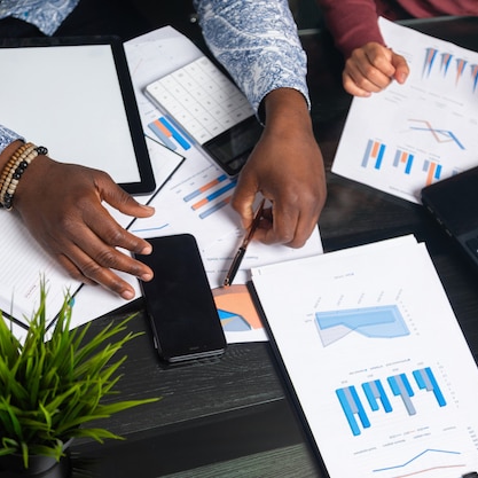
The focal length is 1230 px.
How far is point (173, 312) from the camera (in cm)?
131.7
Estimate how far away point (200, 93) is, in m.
1.510
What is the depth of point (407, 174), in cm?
151.4
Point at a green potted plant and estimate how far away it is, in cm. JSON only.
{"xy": [41, 384], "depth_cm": 110.4}
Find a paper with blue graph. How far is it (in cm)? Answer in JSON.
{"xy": [426, 117], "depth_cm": 158.2}
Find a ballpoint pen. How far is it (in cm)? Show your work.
Pixel: (243, 247)
Edge pixels: (225, 285), (265, 200)
Size in pixels = sqrt((265 - 225)**2 + (285 - 200)**2) = 94 px
Real size ~ 10.6 cm
Distance = focal length * real size / size in pixels = 1230 * 10.6 / 94 = 138.7 cm
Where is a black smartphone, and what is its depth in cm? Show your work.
Pixel: (181, 300)
Edge pixels: (166, 236), (194, 358)
Size in pixels = sqrt((194 - 166)**2 + (358 - 236)**2) = 125 px
Real size ~ 13.5 cm
Distance = focal length * real size / size in pixels = 1230 * 13.5 / 125 = 132.8 cm
